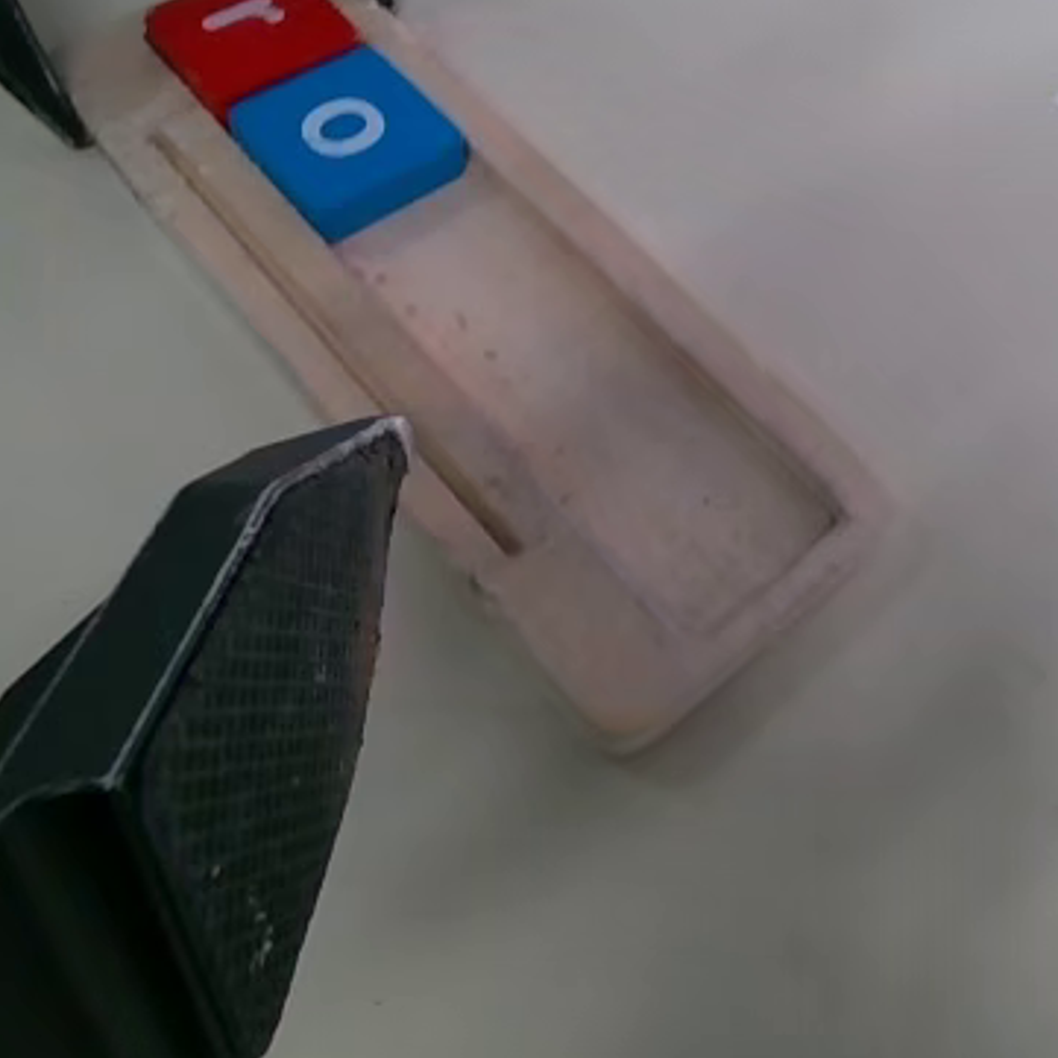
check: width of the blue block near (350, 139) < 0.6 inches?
No.
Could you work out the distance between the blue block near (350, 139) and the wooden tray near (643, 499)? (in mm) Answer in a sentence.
Taking depth into account, the blue block near (350, 139) and the wooden tray near (643, 499) are 83 millimeters apart.
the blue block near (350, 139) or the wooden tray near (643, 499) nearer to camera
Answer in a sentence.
Of the blue block near (350, 139) and the wooden tray near (643, 499), the shallower in depth is the wooden tray.
